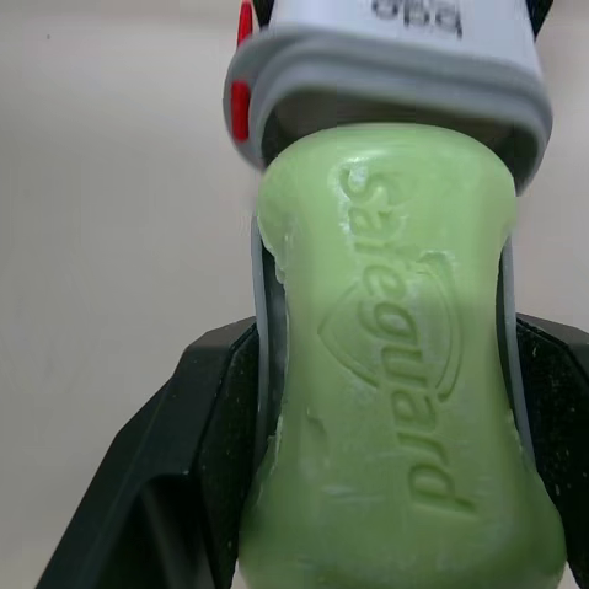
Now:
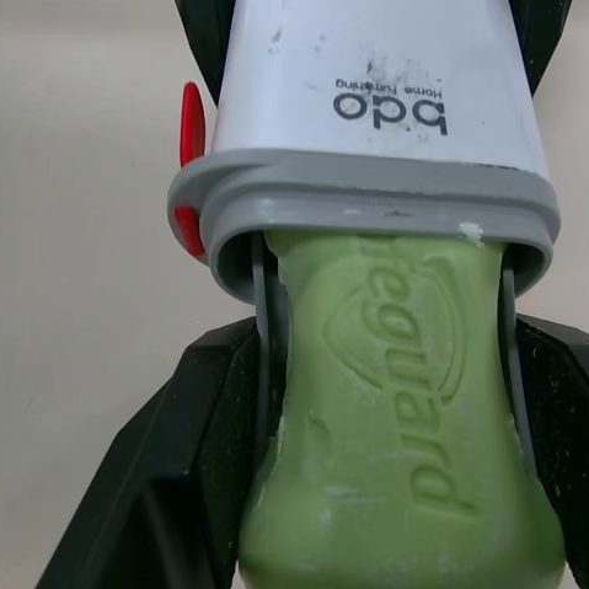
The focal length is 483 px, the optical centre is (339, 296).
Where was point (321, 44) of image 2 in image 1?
out of view
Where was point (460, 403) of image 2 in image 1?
moved
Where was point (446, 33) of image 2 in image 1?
out of view
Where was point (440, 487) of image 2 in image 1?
moved
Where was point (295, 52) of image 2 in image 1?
out of view
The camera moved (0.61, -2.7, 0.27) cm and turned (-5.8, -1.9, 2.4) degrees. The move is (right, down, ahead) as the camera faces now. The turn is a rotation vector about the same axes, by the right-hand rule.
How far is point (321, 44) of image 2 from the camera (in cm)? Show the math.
Same point in image 1: out of view, so can't triangulate
Depth ≈ 8.9 cm
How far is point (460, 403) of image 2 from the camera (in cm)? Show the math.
Same point in image 1: it moved, so can't triangulate
Depth ≈ 7.0 cm
